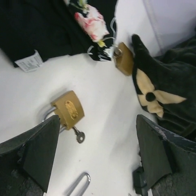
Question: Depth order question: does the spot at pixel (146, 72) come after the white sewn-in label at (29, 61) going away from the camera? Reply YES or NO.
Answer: YES.

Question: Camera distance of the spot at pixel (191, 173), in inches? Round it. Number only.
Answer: 2

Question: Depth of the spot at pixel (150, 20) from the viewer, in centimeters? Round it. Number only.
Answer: 55

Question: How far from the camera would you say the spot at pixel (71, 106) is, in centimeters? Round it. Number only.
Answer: 24

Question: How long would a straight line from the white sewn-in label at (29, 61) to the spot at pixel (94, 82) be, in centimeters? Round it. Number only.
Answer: 14

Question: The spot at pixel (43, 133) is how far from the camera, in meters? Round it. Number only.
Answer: 0.11

